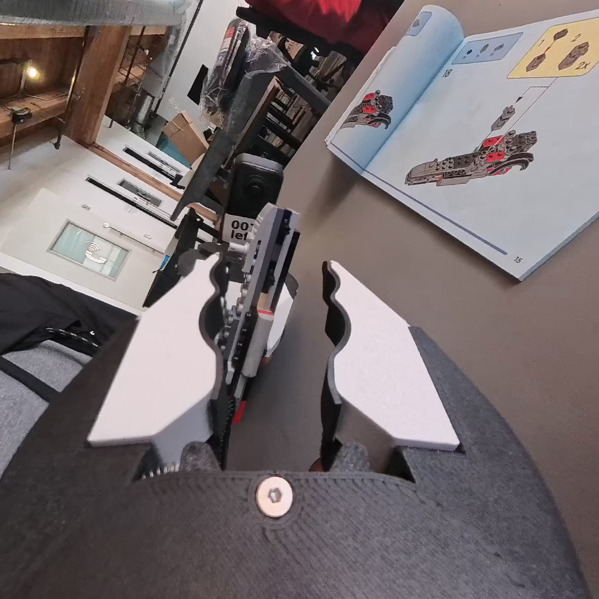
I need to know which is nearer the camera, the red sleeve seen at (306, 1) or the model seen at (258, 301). Between the red sleeve seen at (306, 1) and the model seen at (258, 301), the lens is nearest to the model.
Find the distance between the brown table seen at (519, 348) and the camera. From where the picture was taken, the brown table seen at (519, 348) is about 13 cm away.
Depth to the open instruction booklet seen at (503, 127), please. Along the camera's viewing axis, the open instruction booklet seen at (503, 127) is 18 cm out.
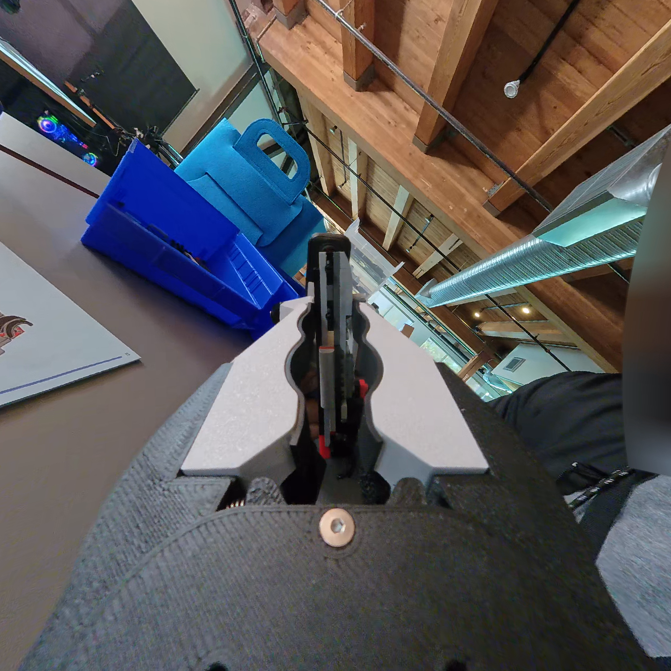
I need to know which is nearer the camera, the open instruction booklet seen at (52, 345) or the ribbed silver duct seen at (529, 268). Between the open instruction booklet seen at (52, 345) and the ribbed silver duct seen at (529, 268), the lens is nearest to the open instruction booklet.
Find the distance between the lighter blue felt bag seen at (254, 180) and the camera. From where the picture was taken, the lighter blue felt bag seen at (254, 180) is about 63 cm away.
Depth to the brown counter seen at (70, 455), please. Along the camera's viewing axis, the brown counter seen at (70, 455) is 13 cm out.
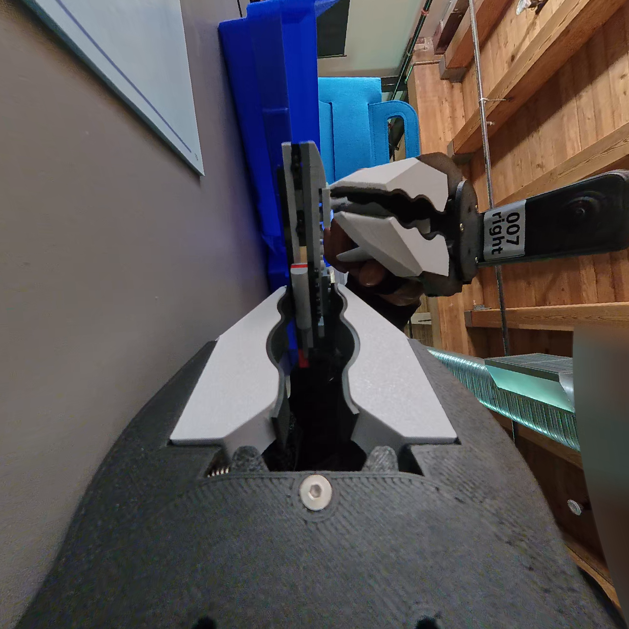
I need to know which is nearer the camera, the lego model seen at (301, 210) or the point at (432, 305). Between the lego model seen at (301, 210) and the point at (432, 305), the lens is nearest to the lego model seen at (301, 210).
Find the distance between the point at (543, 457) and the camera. From where the picture was taken, the point at (543, 457) is about 307 cm away.
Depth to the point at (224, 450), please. Along the camera's viewing axis, the point at (224, 450) is 6 cm out.
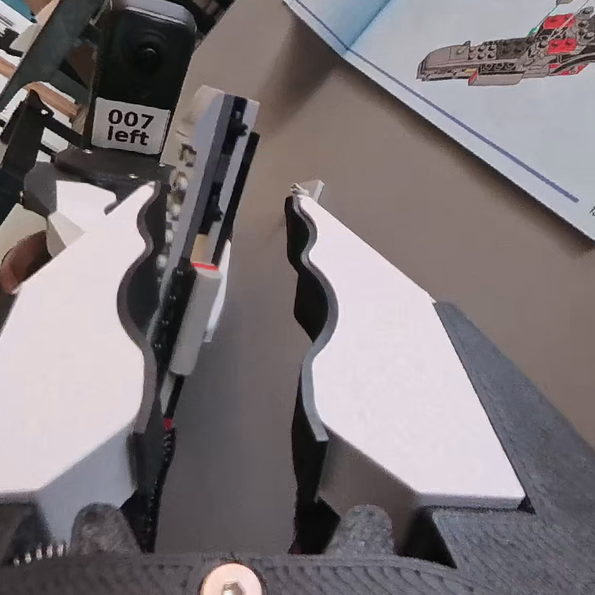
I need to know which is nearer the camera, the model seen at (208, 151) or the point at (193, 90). Between the model seen at (208, 151) and the point at (193, 90), the lens is nearest to the model seen at (208, 151).
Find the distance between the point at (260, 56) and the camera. From where the picture was taken, the point at (260, 56) is about 39 cm away.
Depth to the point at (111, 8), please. Along the camera's viewing axis, the point at (111, 8) is 22 cm out.
